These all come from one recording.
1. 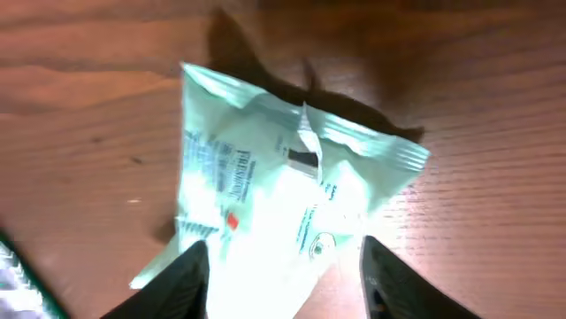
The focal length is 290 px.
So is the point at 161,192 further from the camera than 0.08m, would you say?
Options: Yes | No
Yes
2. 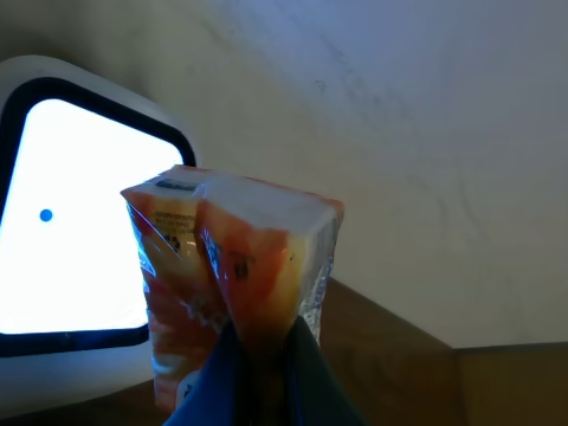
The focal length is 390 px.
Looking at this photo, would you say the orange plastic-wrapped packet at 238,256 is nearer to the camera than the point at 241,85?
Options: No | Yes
Yes
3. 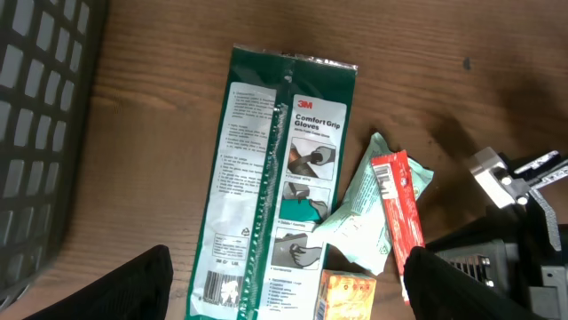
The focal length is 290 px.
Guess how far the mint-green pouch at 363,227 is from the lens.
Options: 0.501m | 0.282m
0.282m
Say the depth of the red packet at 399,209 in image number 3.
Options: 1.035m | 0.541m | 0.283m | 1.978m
0.283m
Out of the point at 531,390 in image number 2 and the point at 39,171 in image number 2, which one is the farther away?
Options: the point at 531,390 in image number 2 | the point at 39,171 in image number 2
the point at 531,390 in image number 2
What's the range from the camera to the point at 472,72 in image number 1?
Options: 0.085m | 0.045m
0.085m
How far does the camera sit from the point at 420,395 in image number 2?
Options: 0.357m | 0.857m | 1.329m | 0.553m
0.553m
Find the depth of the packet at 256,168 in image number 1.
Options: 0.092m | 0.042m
0.092m
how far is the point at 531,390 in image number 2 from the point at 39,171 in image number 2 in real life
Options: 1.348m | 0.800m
0.800m
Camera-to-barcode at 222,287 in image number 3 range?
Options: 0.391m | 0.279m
0.279m
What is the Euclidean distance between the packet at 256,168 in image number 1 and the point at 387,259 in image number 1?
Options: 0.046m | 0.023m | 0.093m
0.046m
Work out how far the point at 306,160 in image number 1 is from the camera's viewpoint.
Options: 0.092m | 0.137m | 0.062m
0.092m
